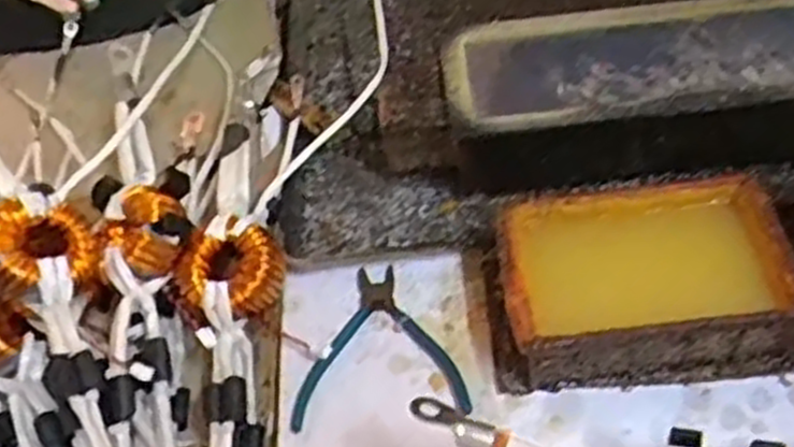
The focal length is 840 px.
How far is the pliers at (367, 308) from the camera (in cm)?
63.4
